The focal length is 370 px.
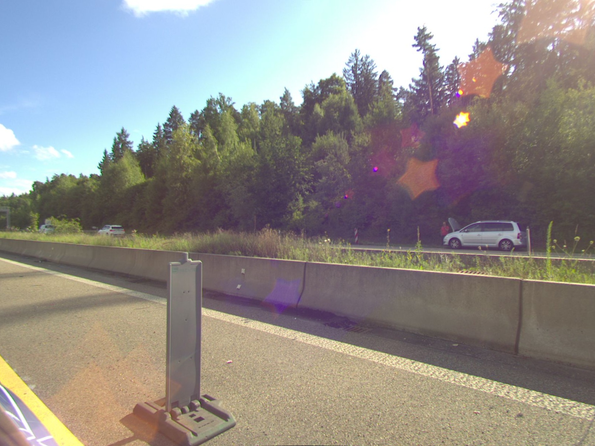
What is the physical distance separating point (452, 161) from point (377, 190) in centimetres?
822

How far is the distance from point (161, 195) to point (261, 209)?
25432 mm

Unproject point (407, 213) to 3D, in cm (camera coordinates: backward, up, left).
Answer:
(-2704, 66, -812)

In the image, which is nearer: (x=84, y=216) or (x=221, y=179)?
(x=221, y=179)

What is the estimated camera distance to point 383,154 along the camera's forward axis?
3162 centimetres

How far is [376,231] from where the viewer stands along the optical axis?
3075 cm

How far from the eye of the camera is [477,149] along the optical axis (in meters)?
23.8

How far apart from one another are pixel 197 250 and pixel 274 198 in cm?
3091

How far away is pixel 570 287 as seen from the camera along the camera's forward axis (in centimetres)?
406

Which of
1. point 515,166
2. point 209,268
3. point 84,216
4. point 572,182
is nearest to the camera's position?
point 209,268

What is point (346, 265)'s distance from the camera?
6.52m

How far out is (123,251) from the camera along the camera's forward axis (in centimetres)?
1210

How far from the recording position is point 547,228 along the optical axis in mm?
22305

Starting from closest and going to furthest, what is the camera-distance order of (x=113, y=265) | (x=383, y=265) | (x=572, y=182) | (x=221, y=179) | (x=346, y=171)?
(x=383, y=265) → (x=113, y=265) → (x=572, y=182) → (x=346, y=171) → (x=221, y=179)

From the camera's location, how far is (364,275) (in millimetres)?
5780

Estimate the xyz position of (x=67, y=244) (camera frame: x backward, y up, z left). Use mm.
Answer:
(-16931, -921, 10278)

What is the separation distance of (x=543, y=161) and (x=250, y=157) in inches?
1162

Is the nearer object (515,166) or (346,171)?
(515,166)

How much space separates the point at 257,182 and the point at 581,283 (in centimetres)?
4025

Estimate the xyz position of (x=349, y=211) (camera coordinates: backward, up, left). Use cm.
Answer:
(-3218, 100, -448)

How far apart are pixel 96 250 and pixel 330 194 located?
25534 mm

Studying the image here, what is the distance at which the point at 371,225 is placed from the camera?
32.0 m

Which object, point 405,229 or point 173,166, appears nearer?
point 405,229
